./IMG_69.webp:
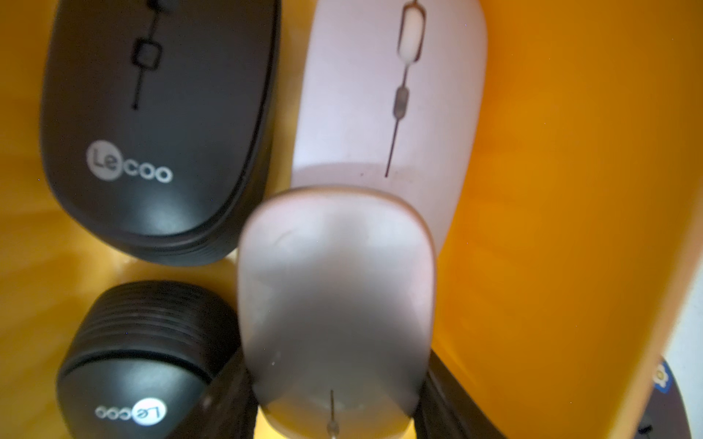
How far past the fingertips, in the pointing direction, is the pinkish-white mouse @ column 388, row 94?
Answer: 1.7 cm.
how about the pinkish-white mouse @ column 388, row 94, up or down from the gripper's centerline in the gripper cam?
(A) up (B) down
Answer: (A)
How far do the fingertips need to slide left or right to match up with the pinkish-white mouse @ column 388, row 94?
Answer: 1.3 cm to the right.
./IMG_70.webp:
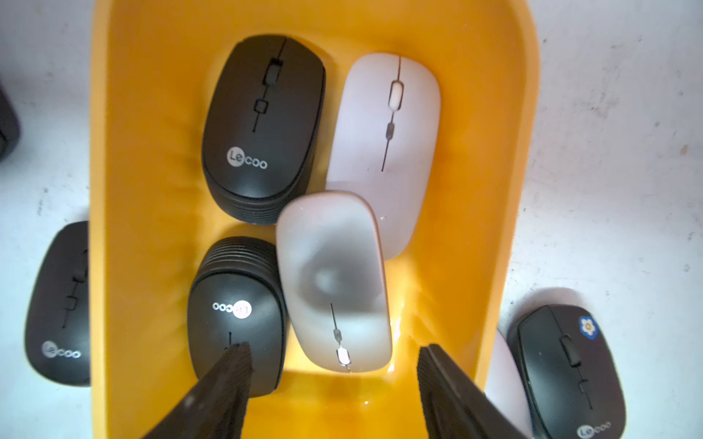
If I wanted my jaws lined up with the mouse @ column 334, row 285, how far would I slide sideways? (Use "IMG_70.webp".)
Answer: 0.5 cm to the left.
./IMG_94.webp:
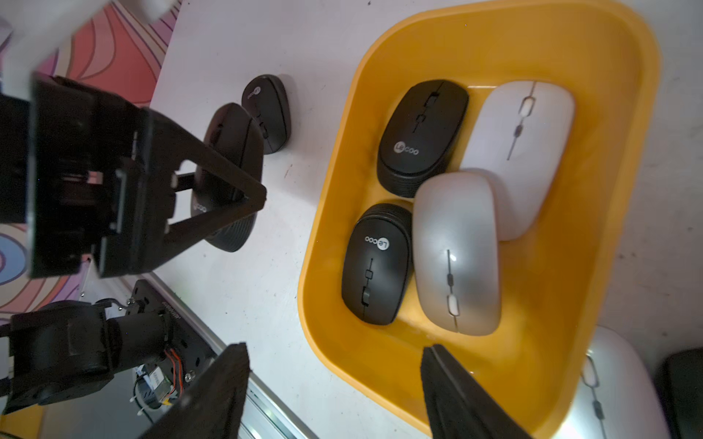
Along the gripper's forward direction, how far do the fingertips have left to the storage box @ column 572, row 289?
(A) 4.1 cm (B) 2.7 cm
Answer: (A)
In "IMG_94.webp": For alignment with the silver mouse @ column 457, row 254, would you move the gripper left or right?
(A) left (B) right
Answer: (B)
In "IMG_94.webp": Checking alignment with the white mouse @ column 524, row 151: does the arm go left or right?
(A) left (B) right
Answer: (B)
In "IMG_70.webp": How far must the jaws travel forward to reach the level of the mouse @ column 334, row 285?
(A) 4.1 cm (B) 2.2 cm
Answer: (A)
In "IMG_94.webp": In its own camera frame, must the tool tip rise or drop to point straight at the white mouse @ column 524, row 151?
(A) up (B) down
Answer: (A)
